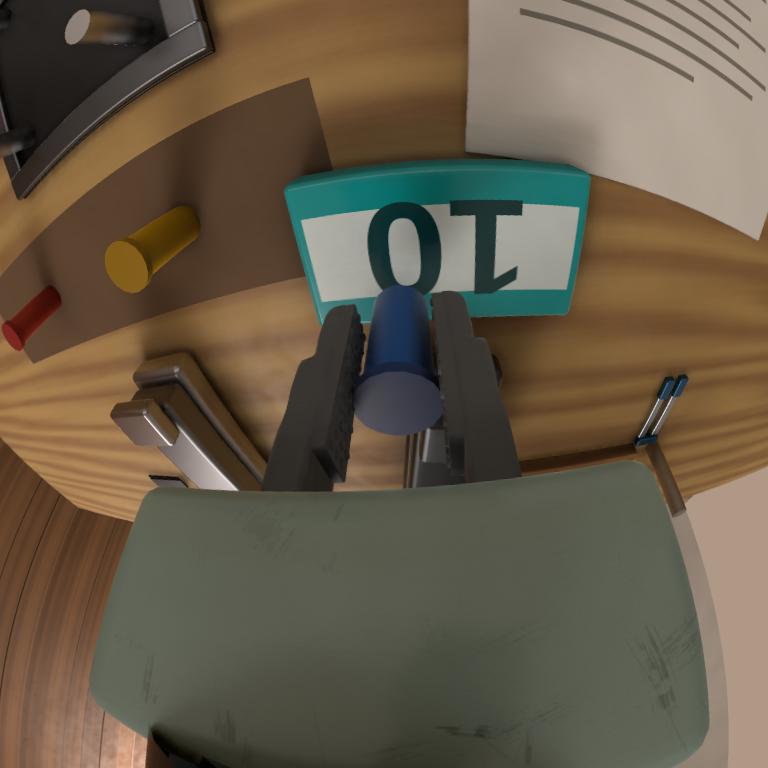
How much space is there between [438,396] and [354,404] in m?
0.024

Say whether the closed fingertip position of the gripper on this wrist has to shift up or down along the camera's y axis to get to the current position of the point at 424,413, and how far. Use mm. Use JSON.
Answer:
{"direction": "down", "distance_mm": 44}

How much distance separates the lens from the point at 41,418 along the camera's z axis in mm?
304

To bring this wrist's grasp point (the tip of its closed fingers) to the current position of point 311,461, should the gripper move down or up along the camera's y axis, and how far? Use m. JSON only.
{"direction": "down", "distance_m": 0.052}

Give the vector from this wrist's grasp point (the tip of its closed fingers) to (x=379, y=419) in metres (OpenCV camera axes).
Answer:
(-0.007, 0.046, -0.031)

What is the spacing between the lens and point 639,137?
10.1 centimetres

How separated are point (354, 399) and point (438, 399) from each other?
0.076ft

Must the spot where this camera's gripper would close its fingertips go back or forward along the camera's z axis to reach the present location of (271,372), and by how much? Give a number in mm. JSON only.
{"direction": "forward", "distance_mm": 94}

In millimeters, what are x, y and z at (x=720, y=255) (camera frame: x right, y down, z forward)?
(218, -83, 132)

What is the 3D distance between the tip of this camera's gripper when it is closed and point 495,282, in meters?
0.050

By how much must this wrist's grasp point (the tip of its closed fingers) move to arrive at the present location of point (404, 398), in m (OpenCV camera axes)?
(0.000, 0.039, -0.037)

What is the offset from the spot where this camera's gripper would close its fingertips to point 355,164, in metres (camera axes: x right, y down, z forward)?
(-0.018, -0.064, 0.002)

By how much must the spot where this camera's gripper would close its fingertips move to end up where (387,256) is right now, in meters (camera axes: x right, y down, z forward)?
(-0.004, -0.020, 0.011)

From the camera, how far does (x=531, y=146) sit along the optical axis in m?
0.117

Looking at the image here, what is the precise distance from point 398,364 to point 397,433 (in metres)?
0.025

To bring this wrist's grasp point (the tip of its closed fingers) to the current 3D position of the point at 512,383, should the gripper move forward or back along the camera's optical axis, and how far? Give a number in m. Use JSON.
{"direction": "forward", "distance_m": 0.091}

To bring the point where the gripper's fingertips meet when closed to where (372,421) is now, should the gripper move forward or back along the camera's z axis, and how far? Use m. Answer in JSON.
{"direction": "back", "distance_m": 0.030}

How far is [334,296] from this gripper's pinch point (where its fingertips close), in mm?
40

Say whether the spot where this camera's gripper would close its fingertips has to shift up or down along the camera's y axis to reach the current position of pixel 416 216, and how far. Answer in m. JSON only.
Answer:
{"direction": "up", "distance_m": 0.033}

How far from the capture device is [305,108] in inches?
4.42
